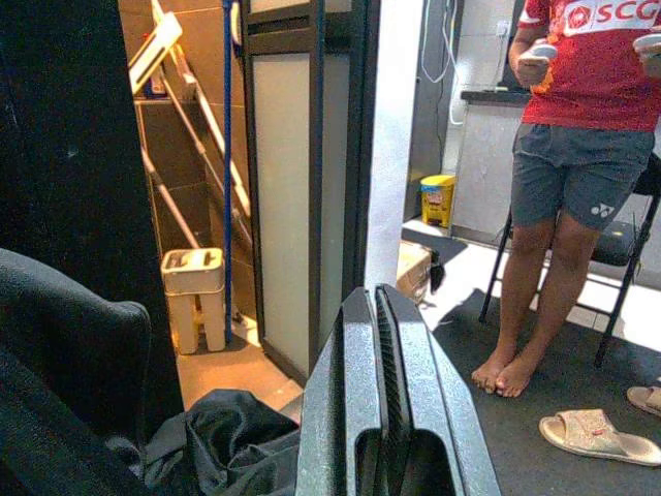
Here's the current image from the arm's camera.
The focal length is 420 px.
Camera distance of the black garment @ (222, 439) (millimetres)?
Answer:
390
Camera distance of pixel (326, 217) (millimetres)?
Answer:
1018
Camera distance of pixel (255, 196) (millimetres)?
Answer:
1076
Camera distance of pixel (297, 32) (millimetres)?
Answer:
883
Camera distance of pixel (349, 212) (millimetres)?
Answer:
1059
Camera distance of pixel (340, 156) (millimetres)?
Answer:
1009
